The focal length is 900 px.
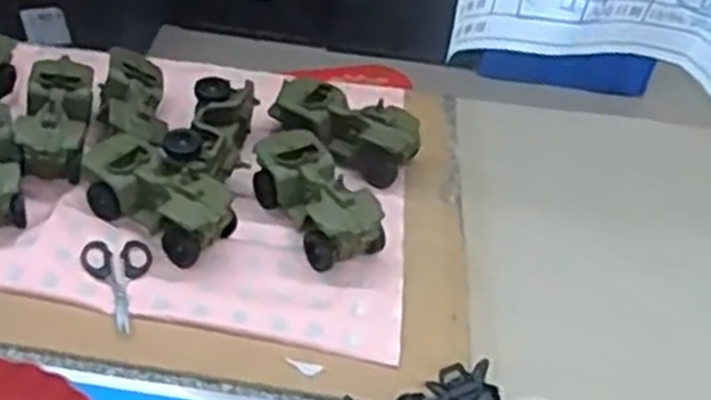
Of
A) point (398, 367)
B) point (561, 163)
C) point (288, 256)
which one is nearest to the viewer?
point (398, 367)

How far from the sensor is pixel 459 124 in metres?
1.211

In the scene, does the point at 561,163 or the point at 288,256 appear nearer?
the point at 288,256

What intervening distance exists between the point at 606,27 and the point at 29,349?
691 mm

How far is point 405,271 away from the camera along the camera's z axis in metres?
0.977

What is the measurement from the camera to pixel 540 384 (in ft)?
2.924

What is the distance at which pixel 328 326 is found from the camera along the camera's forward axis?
92.0 centimetres

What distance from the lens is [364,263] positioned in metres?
0.978

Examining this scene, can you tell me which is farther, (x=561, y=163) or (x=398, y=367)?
(x=561, y=163)

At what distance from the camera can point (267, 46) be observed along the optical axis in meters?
2.519

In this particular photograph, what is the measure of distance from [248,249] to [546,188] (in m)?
0.386

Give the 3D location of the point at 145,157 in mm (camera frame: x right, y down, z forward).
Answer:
(-230, -46, 965)

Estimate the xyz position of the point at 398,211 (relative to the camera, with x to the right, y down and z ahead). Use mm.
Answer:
(46, 13, 1050)

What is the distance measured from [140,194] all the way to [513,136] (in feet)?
1.664

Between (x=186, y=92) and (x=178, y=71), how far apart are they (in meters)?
0.059

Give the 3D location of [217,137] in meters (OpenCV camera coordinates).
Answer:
(-0.155, -0.070, 0.993)

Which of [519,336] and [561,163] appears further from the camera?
[561,163]

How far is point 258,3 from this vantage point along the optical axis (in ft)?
8.156

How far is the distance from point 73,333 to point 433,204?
0.444m

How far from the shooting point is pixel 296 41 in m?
2.547

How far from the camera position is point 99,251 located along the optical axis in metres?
0.933

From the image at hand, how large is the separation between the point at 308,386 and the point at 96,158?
33.6 cm

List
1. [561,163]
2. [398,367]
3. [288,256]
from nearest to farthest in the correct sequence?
1. [398,367]
2. [288,256]
3. [561,163]
